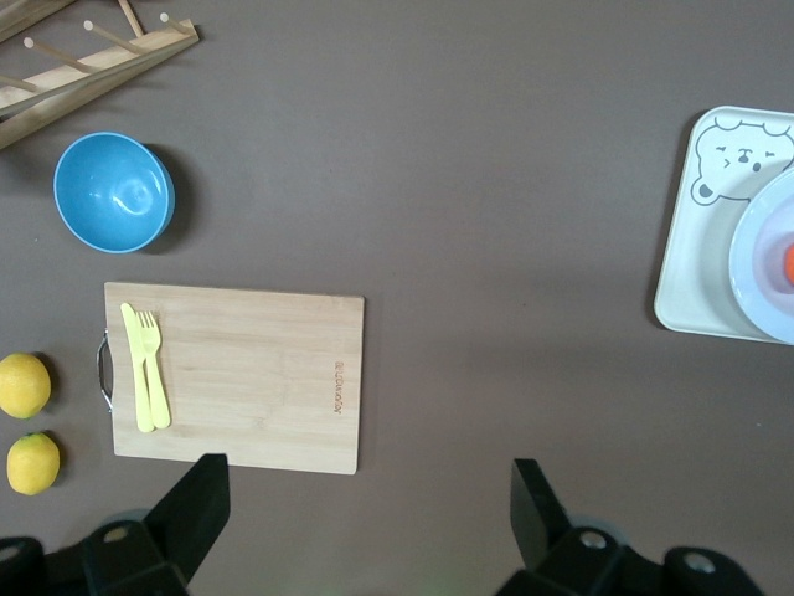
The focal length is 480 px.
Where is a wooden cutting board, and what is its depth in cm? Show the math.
Position in the image: (261, 366)
Edge pixels: (113, 370), (358, 386)
Span in pixels = √((358 - 113)² + (386 - 370)²) = 246 px
Real span ≈ 32.4 cm
Distance = focal length · real span / span in pixels = 480 · 32.4 / 246 = 63.2 cm
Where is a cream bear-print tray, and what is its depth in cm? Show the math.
Position in the image: (740, 148)
Edge pixels: (715, 335), (734, 107)
Span in pixels = √((734 - 715)² + (335 - 107)²) = 229 px
Real span ≈ 26.8 cm
Distance = focal length · real span / span in pixels = 480 · 26.8 / 229 = 56.2 cm
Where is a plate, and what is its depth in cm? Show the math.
Position in the image: (762, 286)
Edge pixels: (761, 189), (761, 329)
Span in pixels = 329 - 189 = 140 px
Real span ≈ 16.9 cm
Distance = focal length · real span / span in pixels = 480 · 16.9 / 140 = 57.9 cm
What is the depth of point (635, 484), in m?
0.636
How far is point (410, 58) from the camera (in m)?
0.555
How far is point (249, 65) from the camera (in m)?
0.563
